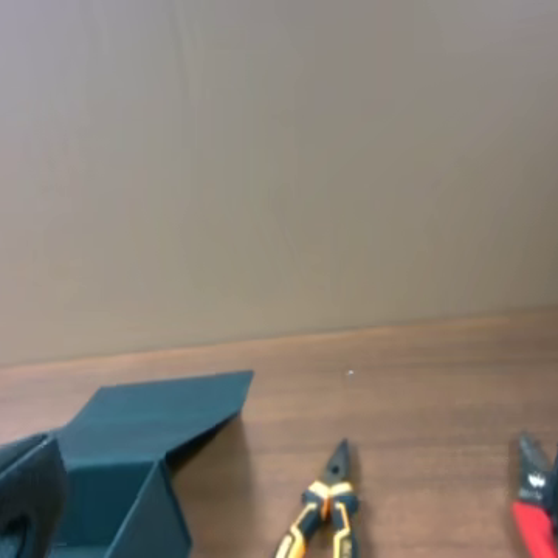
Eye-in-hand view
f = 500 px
If this photo were mirrored left-to-right, would the red handle @ (x=533, y=521) then appear to the right of the orange-and-black pliers @ (x=330, y=501)?
Answer:
No.
To reach the orange-and-black pliers @ (x=330, y=501) starting at the red handle @ (x=533, y=521), which would be the wrong way to move in the image, right or left?
Answer:
Right.
